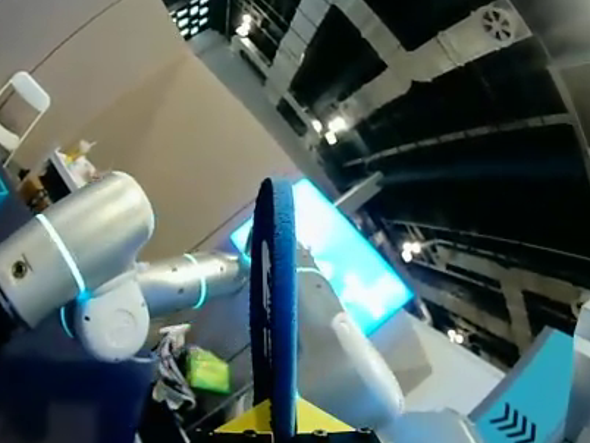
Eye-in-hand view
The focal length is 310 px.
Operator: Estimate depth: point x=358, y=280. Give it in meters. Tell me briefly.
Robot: The camera is 1.74m from point x=358, y=280.
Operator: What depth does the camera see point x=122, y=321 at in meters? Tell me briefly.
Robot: Somewhere near 0.25m.
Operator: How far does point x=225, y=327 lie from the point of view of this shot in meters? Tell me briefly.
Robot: About 2.06m from the camera.
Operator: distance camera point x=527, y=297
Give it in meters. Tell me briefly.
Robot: Its depth is about 4.24m.
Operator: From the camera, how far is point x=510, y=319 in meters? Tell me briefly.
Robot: 4.88m from the camera.
